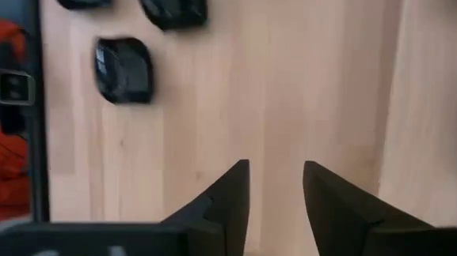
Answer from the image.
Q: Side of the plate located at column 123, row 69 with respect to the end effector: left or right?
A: Left!
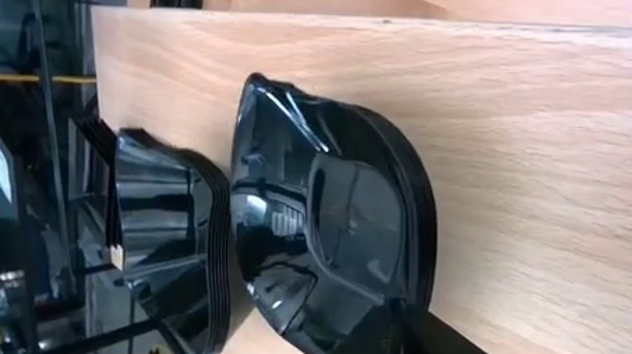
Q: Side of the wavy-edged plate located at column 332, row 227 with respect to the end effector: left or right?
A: Left!
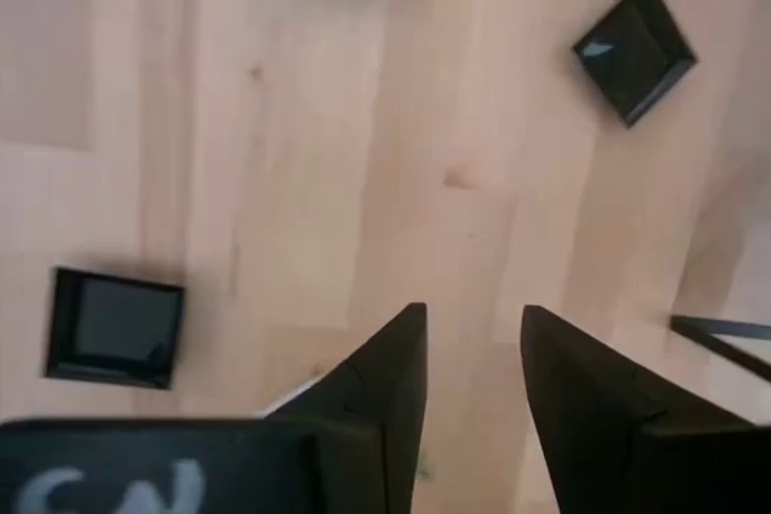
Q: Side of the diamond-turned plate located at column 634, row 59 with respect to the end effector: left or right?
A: Right!
